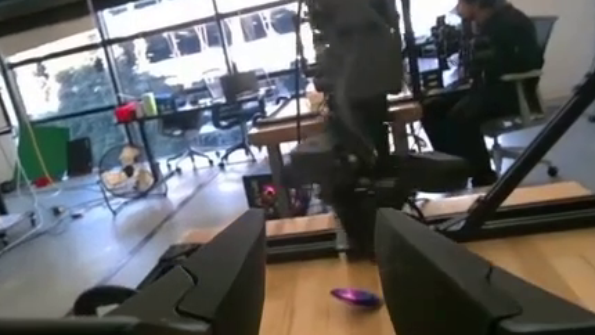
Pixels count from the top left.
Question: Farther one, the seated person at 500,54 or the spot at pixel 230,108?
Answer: spot at pixel 230,108

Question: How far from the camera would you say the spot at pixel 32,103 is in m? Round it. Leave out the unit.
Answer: 5.0

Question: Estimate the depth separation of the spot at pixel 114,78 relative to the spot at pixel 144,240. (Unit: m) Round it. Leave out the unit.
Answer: 1.4

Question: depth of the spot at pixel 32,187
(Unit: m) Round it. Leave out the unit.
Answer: 4.8

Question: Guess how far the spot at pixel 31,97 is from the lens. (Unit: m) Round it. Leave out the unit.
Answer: 5.0

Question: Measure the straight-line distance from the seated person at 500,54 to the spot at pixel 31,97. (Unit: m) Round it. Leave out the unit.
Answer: 5.0

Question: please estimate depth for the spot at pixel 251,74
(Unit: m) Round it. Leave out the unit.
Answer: 4.5

